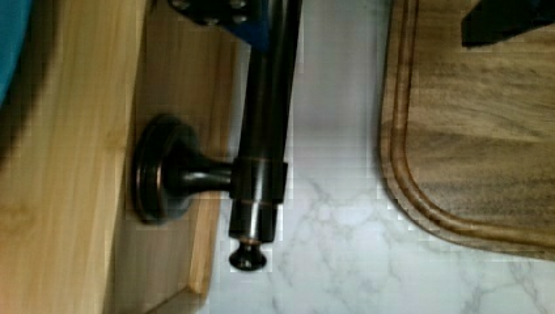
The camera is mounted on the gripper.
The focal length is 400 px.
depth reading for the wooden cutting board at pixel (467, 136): 9.4 inches
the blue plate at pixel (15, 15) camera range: 5.2 inches
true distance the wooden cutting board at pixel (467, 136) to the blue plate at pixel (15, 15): 8.9 inches
